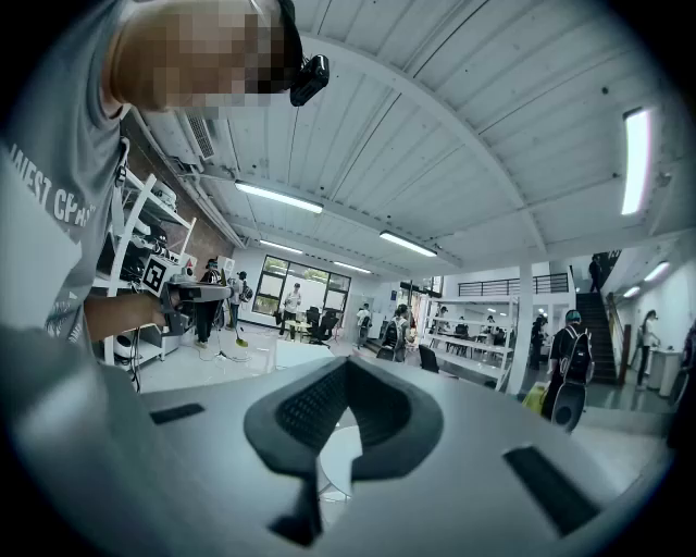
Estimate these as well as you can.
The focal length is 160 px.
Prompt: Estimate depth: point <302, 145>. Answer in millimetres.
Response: 1345 millimetres

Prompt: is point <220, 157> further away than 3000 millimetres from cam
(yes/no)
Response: no

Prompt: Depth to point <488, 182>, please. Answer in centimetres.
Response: 123.0 centimetres

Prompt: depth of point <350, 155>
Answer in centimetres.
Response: 140.1 centimetres

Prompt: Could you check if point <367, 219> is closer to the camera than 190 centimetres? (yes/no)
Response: no

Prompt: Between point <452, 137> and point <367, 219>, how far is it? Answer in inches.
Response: 59.3 inches

